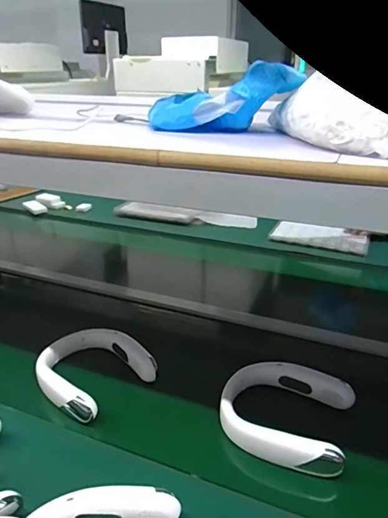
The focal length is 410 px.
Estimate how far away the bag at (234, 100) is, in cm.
55.2
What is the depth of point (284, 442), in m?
0.678
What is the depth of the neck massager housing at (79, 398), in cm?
80.4
